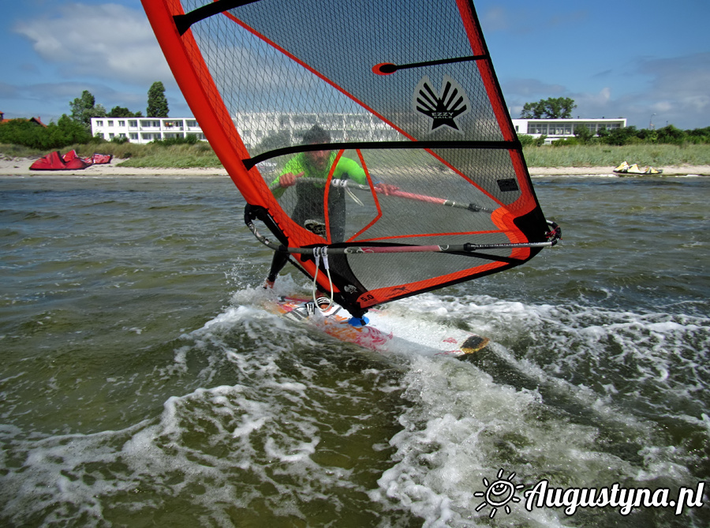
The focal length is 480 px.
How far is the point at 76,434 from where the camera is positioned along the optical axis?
2570mm

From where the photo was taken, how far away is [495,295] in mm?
5117

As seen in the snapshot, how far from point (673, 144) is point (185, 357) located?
3293 cm

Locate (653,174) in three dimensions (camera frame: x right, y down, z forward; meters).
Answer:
(13.19, -3.94, 21.31)

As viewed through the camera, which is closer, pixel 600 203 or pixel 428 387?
pixel 428 387

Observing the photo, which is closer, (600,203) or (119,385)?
(119,385)

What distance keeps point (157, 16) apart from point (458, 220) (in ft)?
6.57

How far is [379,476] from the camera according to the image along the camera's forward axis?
7.39 feet

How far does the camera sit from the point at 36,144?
1344 inches

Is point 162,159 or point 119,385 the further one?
point 162,159

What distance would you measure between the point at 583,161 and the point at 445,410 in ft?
86.0

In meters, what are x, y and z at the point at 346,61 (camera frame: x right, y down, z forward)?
(-0.04, -1.04, 2.49)

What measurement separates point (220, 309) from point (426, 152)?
277 cm

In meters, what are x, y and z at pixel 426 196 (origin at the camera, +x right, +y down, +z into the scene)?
(0.44, -0.42, 2.97)

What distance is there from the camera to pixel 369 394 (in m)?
3.03

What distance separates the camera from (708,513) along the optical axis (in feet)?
6.61

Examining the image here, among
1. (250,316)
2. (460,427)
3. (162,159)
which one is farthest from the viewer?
(162,159)

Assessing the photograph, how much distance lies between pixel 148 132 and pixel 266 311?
78.1 m

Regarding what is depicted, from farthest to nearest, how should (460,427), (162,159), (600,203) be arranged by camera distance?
(162,159), (600,203), (460,427)

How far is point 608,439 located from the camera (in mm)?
2518

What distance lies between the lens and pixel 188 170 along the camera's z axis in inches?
1129

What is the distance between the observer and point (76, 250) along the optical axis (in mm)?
7285

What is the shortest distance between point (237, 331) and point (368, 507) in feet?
7.56
